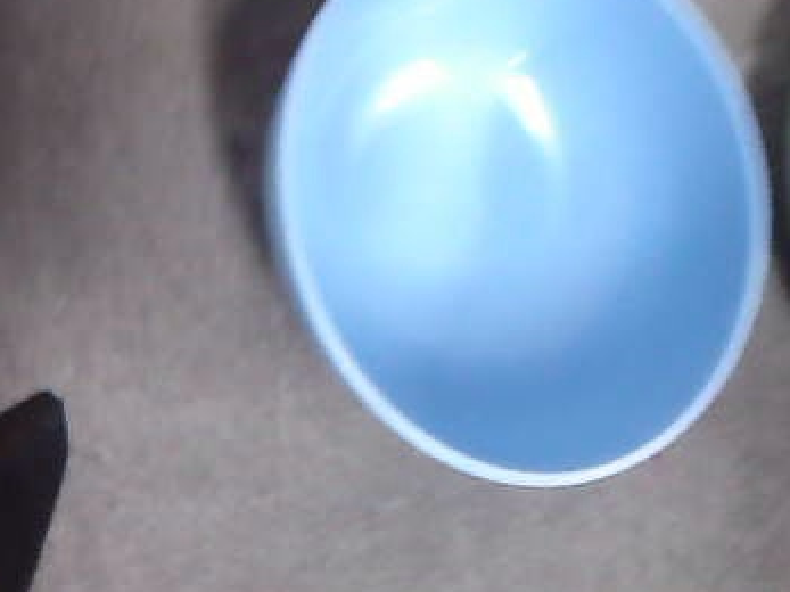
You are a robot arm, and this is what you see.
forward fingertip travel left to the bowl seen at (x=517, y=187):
17 centimeters
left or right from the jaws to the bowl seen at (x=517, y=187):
right
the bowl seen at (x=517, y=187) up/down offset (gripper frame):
down 4 centimeters
